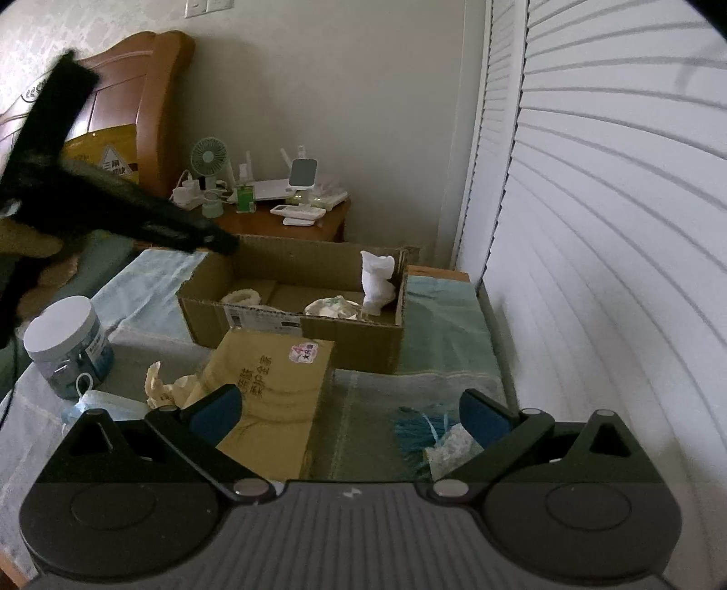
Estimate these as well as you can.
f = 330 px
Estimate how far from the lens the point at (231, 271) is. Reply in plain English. Somewhere near 0.43m.
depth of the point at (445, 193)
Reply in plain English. The camera is 0.92m from the point at (445, 193).
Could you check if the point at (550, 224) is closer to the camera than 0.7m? Yep
